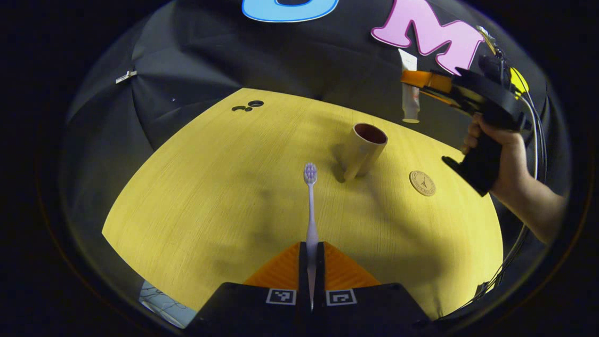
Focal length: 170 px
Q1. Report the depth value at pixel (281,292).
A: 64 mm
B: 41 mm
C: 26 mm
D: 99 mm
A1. A

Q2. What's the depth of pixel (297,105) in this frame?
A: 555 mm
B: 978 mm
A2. A

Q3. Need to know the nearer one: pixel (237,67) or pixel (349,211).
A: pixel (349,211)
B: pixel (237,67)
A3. A

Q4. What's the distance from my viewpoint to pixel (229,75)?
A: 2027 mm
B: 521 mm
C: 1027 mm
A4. B

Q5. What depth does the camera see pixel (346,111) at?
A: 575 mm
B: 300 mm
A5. A

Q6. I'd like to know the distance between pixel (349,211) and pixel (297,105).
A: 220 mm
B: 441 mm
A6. B

